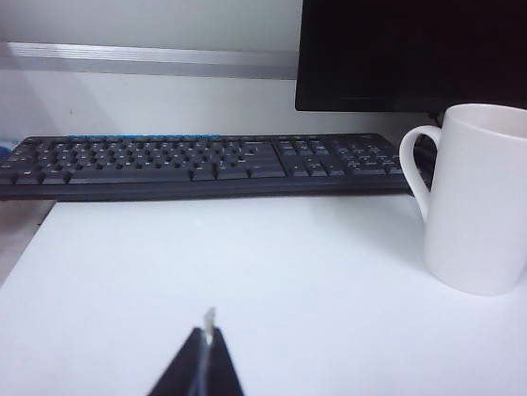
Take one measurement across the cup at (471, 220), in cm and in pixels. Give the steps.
Actual size ≈ 14.1 cm
Opposite edges: (471, 103), (471, 293)
Apparent size = 293 − 103 = 190 px
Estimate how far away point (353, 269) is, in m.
0.33
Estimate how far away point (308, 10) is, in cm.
40.1
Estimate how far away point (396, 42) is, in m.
0.42
